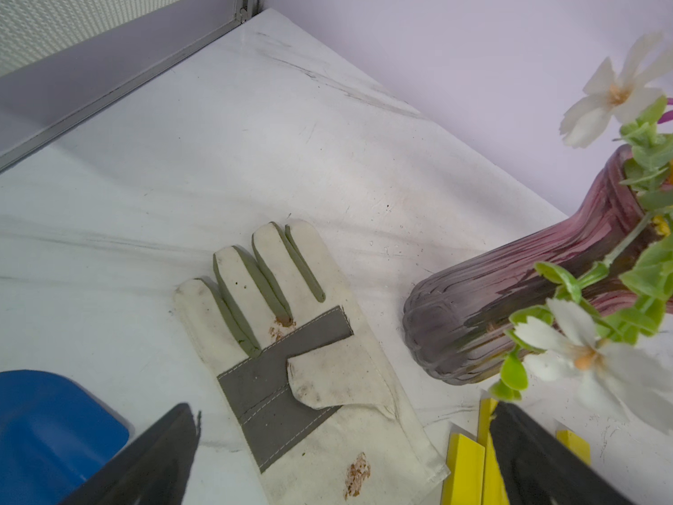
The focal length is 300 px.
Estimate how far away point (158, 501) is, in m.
0.080
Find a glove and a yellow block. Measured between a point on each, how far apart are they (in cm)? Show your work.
Glove: pixel (348, 459), depth ≈ 24.5 cm
Yellow block: pixel (465, 459), depth ≈ 27.0 cm
Gap across the image ≈ 10.5 cm
Depth gap = 27.0 - 24.5 = 2.5 cm
Straight-line distance = sqrt(gap across the image^2 + depth gap^2) = sqrt(10.5^2 + 2.5^2) = 10.8 cm
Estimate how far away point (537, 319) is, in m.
0.115
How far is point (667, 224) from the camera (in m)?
0.126
